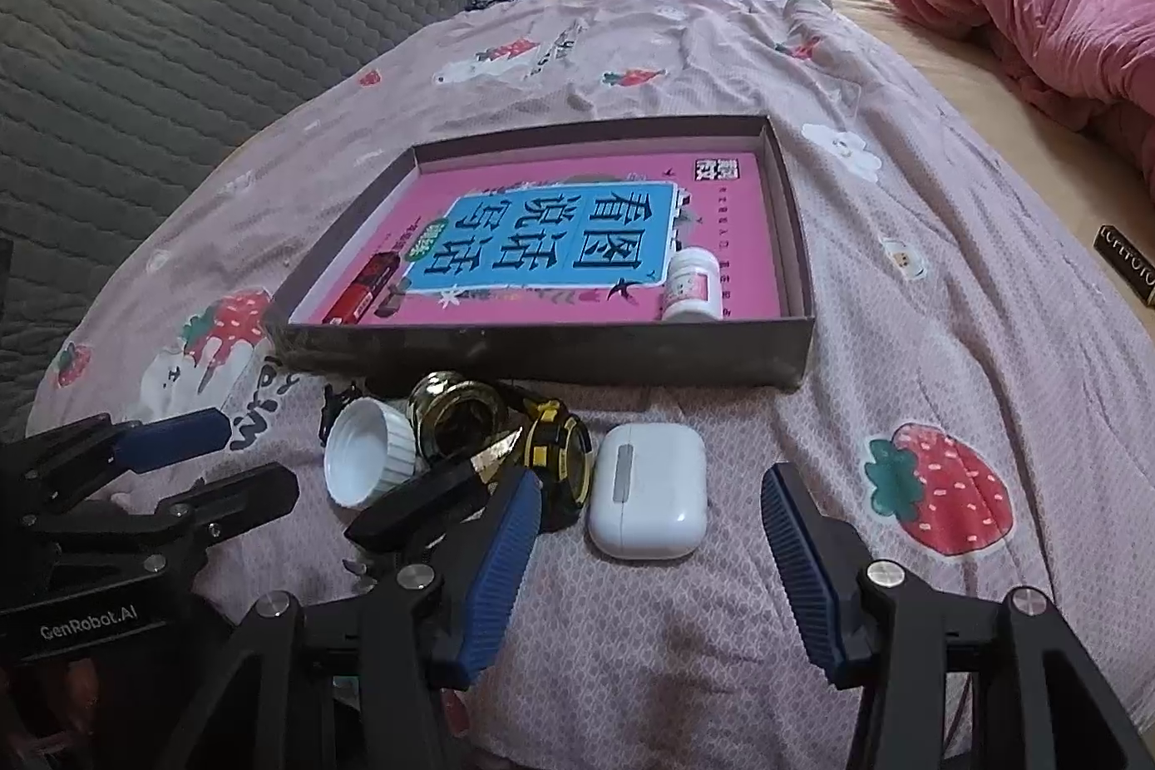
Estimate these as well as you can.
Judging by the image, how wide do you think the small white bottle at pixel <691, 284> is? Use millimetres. Maybe 25 millimetres.
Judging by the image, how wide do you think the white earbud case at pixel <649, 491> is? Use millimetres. Maybe 43 millimetres.
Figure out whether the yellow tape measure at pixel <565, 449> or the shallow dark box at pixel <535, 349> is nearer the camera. The yellow tape measure, by the look of it.
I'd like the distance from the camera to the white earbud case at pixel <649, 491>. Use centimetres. The depth is 18 centimetres.
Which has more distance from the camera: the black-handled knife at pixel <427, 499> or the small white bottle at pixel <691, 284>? The small white bottle is further away.
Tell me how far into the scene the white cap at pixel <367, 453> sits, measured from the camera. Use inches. Roughly 8 inches.
